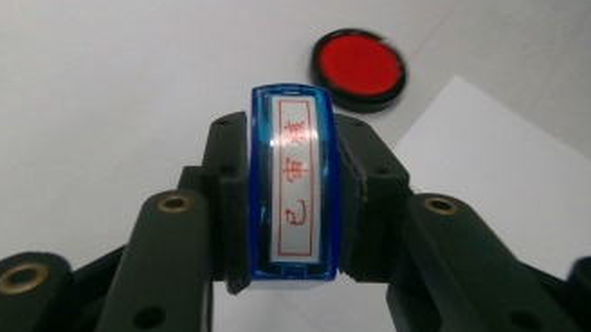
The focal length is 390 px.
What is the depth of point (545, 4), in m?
0.34
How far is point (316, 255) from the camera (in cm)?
10.0
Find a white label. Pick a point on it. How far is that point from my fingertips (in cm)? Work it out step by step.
Where the fingertips would meet: at (276, 167), depth ≈ 10.8 cm
White label: at (294, 233), depth ≈ 10.0 cm
Ahead = object depth - fingertip depth = 10.0 - 10.8 = -0.8 cm
Right of the fingertips ≈ 0.4 cm
Down from the fingertips ≈ 1.7 cm
Straight-line distance = √(ahead² + right² + down²) = √((-0.8)² + 0.4² + 1.7²) = 1.9 cm
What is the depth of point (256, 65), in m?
0.28
